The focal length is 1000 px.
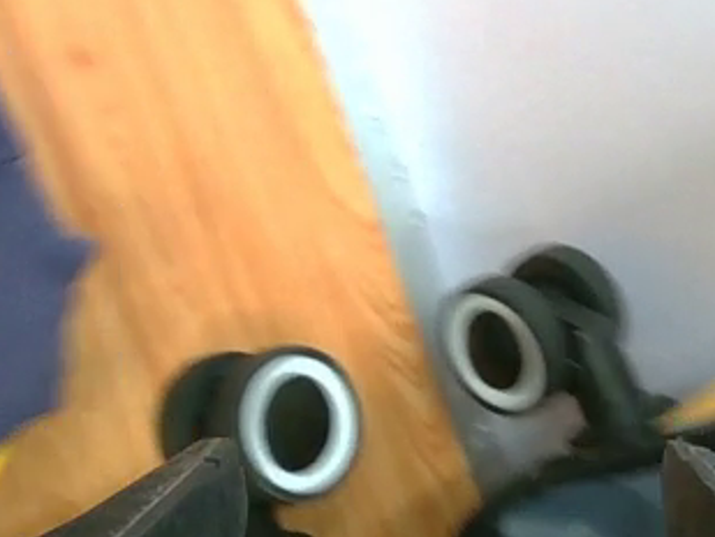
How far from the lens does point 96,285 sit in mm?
352

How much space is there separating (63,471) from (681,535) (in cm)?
25.3

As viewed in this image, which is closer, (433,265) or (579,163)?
(579,163)

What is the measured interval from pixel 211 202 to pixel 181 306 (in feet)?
0.135

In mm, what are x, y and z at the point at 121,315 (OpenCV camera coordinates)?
(-81, 17, 357)

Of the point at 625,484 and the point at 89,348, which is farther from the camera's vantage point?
the point at 89,348

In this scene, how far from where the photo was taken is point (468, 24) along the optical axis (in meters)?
0.399

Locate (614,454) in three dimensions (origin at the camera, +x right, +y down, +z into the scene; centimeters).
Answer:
(7.4, 5.3, 27.5)

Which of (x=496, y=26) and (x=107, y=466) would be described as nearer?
(x=107, y=466)

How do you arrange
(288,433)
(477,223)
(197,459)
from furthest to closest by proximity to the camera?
(477,223), (288,433), (197,459)

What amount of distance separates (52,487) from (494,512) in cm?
14.7

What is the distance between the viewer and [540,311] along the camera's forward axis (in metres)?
0.353

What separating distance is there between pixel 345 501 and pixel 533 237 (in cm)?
13.4

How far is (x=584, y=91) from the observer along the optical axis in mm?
371

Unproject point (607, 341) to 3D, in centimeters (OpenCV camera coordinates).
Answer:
(9.2, 2.7, 35.8)

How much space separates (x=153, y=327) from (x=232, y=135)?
8.0cm

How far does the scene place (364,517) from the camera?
408mm

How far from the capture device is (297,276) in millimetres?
400

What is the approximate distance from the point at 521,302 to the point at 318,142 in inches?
4.47

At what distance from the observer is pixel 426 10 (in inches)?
16.22

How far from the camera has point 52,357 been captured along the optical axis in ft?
0.709

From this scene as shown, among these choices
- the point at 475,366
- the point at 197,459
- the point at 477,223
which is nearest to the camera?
the point at 197,459

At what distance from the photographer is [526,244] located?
41.7 centimetres
